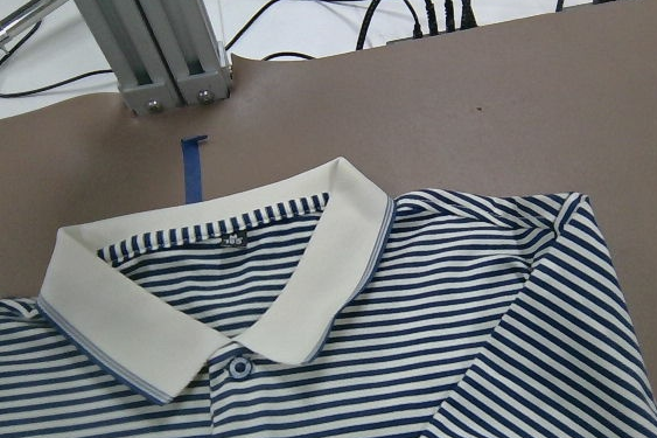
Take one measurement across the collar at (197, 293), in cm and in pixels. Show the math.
Real size ≈ 16.8 cm
Endpoints: (59, 329), (382, 247)
Apparent size = √((382 − 59)² + (329 − 247)²) = 333 px
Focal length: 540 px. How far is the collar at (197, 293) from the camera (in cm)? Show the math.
Distance from the camera = focal length × real size / apparent size = 540 × 16.8 / 333 = 27.2 cm
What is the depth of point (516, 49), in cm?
38.0
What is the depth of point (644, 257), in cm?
29.0
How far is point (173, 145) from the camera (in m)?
0.34
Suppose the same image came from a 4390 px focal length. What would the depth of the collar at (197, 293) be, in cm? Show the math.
Distance from the camera = focal length × real size / apparent size = 4390 × 16.8 / 333 = 221.5 cm
